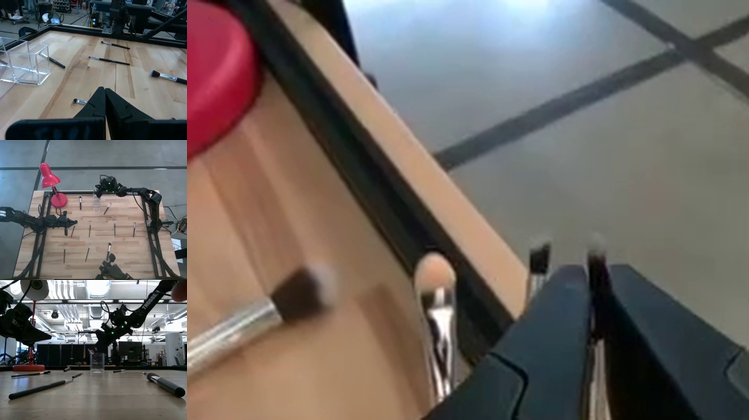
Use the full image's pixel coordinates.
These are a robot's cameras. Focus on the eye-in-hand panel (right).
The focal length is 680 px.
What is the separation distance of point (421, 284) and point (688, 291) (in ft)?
3.631

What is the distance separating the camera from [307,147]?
0.353 m

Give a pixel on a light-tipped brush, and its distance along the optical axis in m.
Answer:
(188,361), 0.263 m

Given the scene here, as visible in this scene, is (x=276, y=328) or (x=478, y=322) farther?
(x=276, y=328)

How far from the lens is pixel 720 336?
3.04 inches

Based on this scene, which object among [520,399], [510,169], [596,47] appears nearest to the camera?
[520,399]

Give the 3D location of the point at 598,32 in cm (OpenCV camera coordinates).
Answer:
(37.1, -50.3, 189.7)

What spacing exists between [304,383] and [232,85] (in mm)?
179

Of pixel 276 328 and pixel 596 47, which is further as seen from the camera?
pixel 596 47

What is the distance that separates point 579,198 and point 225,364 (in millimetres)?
1250

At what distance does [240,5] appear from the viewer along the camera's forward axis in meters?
0.425

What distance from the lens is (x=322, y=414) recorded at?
9.85 inches

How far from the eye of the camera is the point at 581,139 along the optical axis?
5.243ft

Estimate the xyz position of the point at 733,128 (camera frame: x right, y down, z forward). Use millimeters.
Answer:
(625, -190, 1554)

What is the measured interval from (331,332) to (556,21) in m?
1.812

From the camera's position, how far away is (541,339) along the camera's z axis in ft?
0.257

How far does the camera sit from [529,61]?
1.839m

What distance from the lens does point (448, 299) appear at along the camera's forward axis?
0.255 m
